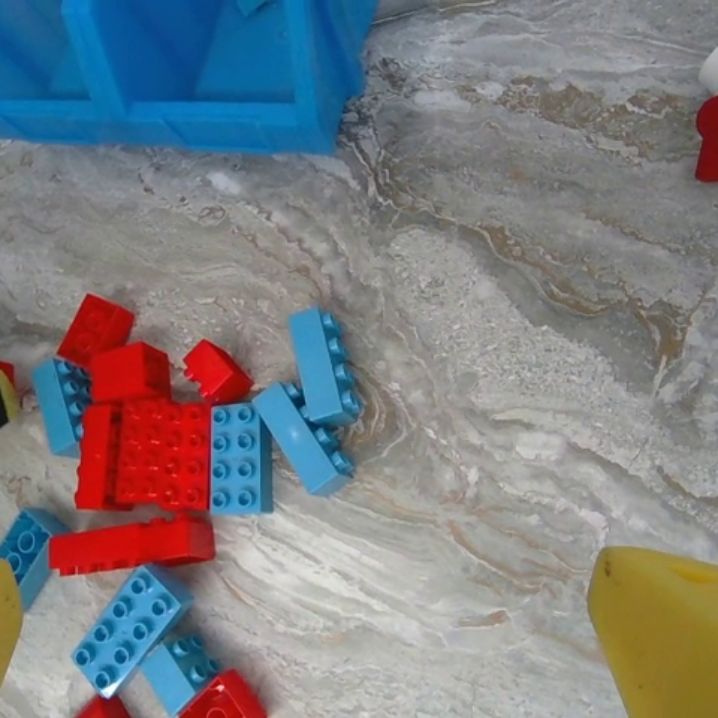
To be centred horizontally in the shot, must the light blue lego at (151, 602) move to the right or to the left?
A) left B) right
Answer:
B
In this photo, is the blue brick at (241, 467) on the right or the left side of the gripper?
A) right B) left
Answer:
B
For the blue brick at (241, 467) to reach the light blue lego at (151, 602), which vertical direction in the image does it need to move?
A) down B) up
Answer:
A
